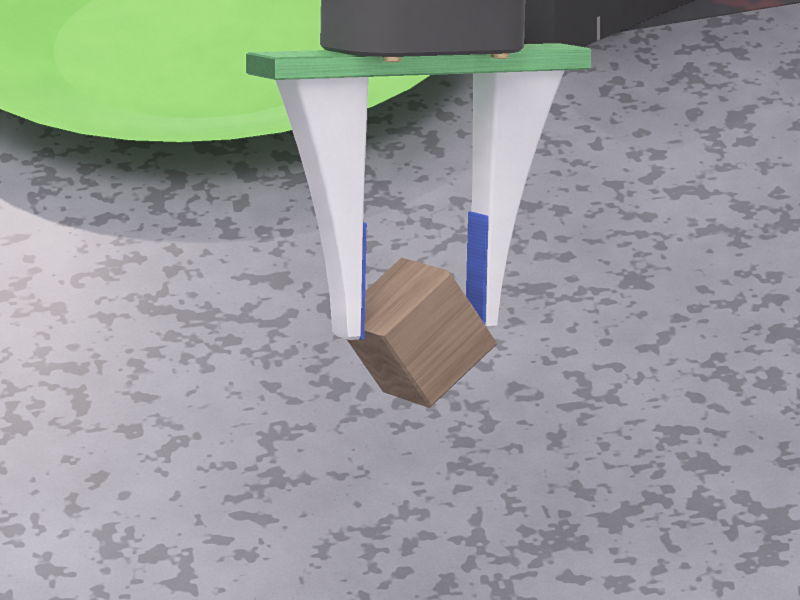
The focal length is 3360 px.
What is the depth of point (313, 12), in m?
1.371
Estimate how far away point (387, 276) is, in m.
0.935
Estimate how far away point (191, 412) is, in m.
1.140
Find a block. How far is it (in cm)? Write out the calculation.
Position in the image: (420, 332)
Edge pixels: (372, 285), (460, 378)
Apparent span = √((460 - 372)² + (378 - 285)²) = 128 px
Physical span ≈ 3.6 cm
Depth = focal length × physical span / apparent span = 3360 × 3.6 / 128 = 94.5 cm
